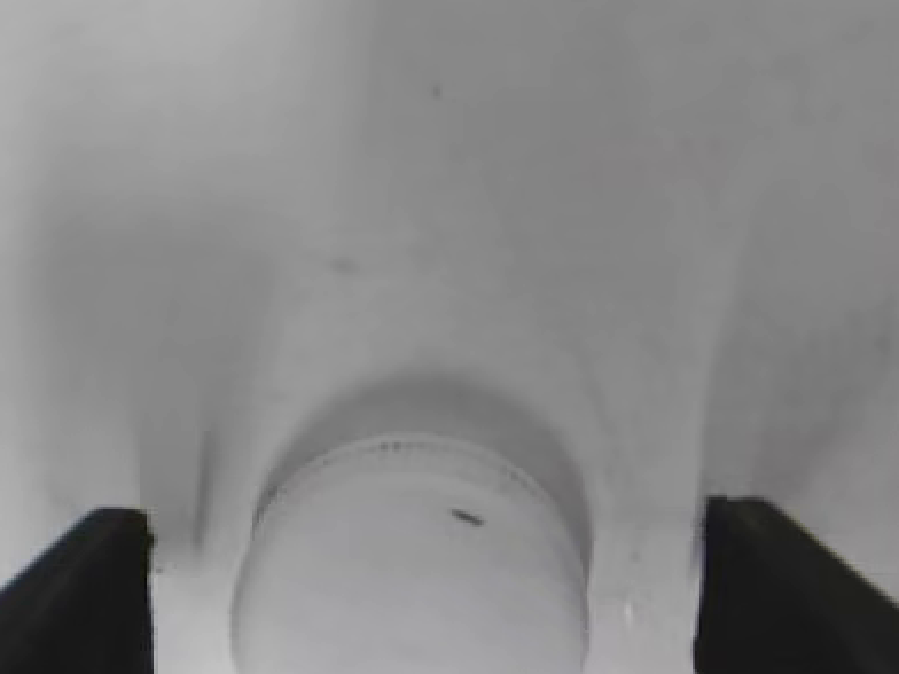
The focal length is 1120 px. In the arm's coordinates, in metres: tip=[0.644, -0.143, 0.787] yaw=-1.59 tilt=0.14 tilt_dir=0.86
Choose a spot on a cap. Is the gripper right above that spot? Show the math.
Cap: at (413, 608)
Going straight down, the gripper lands at: (428, 581)
Gap right in the picture ~ -0.002 m
Gap up in the picture ~ -0.003 m
Picture right, in the arm's axes = (cos(yaw), sin(yaw)) = (cos(-1.59), sin(-1.59)) = (-0.019, -1.000)
Picture up, in the arm's axes = (-sin(yaw), cos(yaw)) = (1.000, -0.019)
Move = gap right * picture right + gap up * picture up = -0.002 * (-0.019, -1.000) + (-0.003) * (1.000, -0.019) = (-0.003, 0.002) m
Goal = tip + move = (0.644, -0.143) + (-0.003, 0.002) = (0.641, -0.141) m
Distance to move = sqrt((-0.003)**2 + 0.002**2) = 0.004 m
Lined up (within 0.02 m)? 0.004 < 0.02, so yes
